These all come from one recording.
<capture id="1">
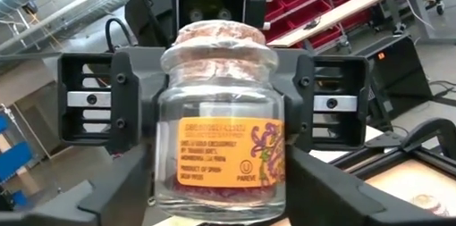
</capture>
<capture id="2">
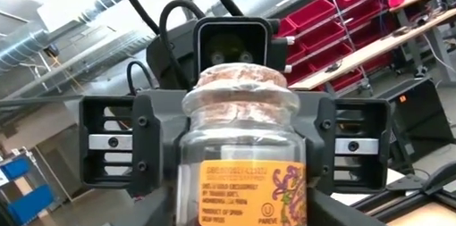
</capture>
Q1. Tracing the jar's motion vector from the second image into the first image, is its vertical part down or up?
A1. up

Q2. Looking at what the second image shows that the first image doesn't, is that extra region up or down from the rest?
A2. up

